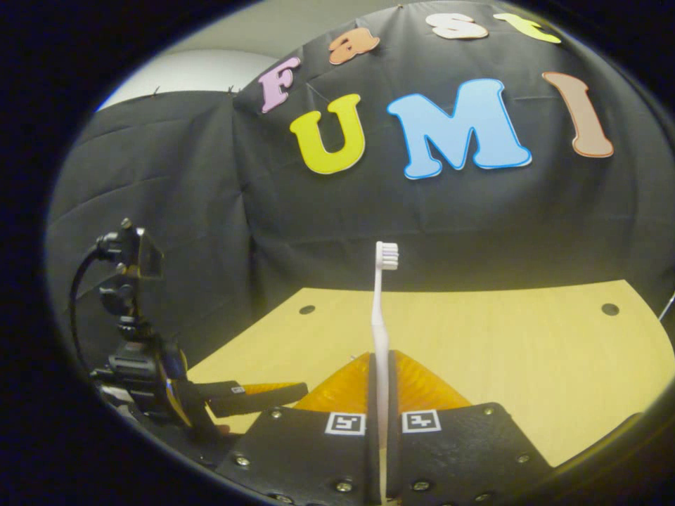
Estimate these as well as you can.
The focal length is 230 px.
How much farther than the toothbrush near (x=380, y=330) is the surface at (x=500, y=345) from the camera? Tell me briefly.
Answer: Estimated 15.6 centimetres.
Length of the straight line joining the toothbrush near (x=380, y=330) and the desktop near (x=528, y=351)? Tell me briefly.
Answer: Best guess: 34.4 centimetres.
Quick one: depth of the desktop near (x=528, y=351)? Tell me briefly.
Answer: 25.1 centimetres from the camera.
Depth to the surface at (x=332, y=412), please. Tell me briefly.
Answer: The surface at (x=332, y=412) sits about 7.3 centimetres away.
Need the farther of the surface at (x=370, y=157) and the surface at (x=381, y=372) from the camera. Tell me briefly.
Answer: The more distant is the surface at (x=370, y=157).
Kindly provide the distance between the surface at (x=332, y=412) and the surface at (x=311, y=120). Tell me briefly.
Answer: The distance is about 91.2 centimetres.
